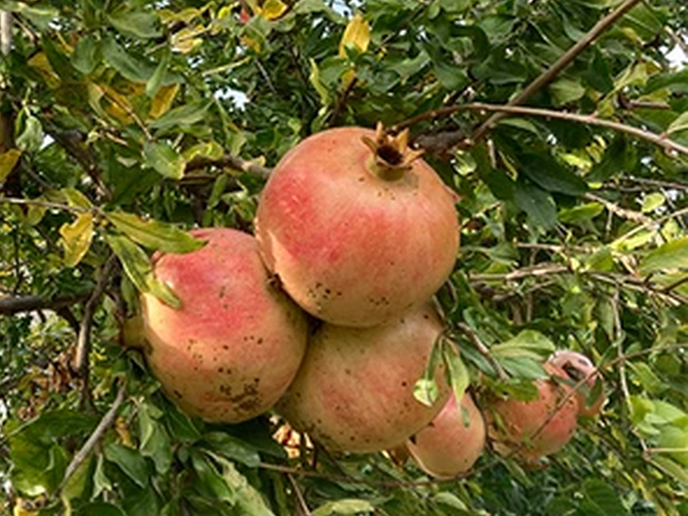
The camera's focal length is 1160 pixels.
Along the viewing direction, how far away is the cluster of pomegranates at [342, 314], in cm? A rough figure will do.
54 cm.
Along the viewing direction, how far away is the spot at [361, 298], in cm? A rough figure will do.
53 cm.
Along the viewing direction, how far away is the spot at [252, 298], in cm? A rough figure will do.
55 cm.
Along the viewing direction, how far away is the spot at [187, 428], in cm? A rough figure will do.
57 cm.
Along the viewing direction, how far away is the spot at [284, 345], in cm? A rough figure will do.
56 cm.
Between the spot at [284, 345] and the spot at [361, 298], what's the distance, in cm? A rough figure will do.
roughly 5 cm
